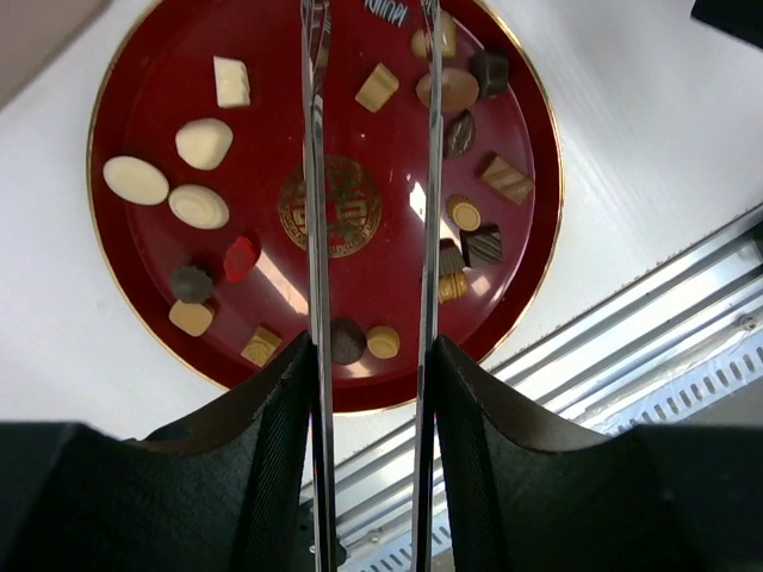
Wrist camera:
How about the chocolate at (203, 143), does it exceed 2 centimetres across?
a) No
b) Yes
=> b) Yes
